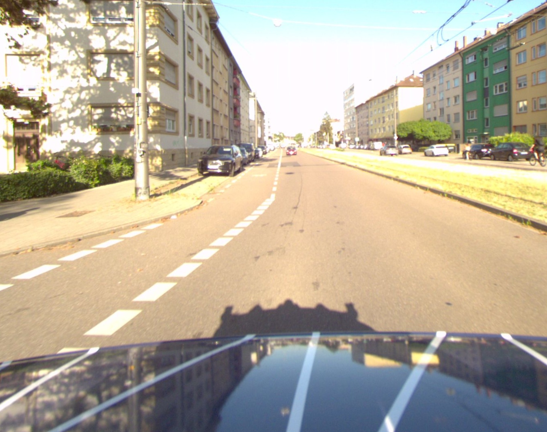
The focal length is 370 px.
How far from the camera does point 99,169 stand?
1496cm

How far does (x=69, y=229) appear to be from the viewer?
8.43m

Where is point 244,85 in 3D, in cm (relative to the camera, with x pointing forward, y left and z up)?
(6784, 546, 2467)

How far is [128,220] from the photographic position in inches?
362

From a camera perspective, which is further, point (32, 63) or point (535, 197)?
point (32, 63)

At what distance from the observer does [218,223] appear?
8.86 metres

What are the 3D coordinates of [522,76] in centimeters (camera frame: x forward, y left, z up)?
(3769, -2886, 1593)

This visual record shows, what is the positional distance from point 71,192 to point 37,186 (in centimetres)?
160

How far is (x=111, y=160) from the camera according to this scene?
1896cm

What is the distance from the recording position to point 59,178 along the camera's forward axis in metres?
12.5

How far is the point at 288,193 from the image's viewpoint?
13.3 meters

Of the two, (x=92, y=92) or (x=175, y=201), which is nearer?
(x=175, y=201)

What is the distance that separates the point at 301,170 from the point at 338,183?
9.97 metres

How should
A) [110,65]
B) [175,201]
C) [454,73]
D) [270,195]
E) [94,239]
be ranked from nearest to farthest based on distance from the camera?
[94,239], [175,201], [270,195], [110,65], [454,73]

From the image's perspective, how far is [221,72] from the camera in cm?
4219

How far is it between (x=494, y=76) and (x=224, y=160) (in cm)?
4167

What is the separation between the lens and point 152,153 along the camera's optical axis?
72.8 feet

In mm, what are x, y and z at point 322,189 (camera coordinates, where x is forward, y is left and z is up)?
(13959, -1898, 1056)

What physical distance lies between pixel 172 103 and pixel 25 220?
16.2m

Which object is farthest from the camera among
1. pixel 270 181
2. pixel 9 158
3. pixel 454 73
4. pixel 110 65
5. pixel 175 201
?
pixel 454 73

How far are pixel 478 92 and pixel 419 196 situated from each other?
48.1 m

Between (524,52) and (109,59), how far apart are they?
139 ft

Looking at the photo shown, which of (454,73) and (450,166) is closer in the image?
(450,166)
